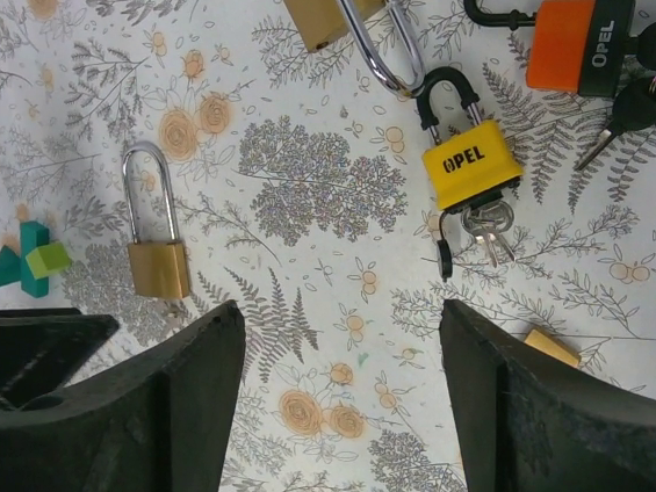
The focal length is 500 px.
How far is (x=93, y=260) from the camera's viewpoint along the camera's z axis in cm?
47.9

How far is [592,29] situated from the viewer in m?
0.23

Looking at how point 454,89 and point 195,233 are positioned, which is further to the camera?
point 195,233

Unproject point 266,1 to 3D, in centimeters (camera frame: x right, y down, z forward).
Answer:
(-4.0, -16.1, 33.2)

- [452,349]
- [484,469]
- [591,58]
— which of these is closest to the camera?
[484,469]

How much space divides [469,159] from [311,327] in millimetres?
176

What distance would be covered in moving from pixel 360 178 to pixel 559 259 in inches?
5.15

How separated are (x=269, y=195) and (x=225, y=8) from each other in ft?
0.43

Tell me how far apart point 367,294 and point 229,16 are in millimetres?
213

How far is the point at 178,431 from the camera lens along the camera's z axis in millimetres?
90

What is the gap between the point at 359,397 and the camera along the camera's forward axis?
36.9cm

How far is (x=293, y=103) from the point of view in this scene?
0.34m

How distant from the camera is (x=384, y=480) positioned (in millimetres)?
375

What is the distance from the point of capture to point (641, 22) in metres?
0.24

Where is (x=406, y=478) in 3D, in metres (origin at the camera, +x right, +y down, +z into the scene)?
(0.058, 0.171, 0.366)

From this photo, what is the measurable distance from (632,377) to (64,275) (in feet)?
1.62

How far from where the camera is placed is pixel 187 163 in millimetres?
395

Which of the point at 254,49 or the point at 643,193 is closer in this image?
the point at 643,193

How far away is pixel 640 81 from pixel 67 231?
0.48 metres

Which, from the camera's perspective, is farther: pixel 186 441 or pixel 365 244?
pixel 365 244

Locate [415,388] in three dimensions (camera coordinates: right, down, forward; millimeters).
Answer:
(60, 98, 344)

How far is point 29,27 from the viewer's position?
1.466 ft

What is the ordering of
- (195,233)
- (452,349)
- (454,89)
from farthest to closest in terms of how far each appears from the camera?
(195,233)
(454,89)
(452,349)
